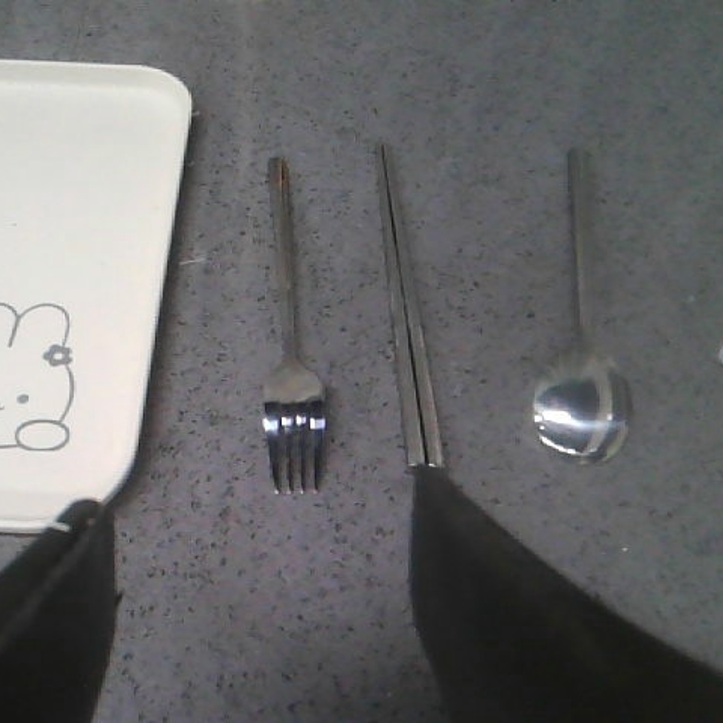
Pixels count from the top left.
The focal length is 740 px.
What forward advance puts the fingertips level with the fork located at (x=292, y=387)? Round it.
17 cm
Does reaching the fork located at (x=292, y=387) mean moving the hand left or right?
right
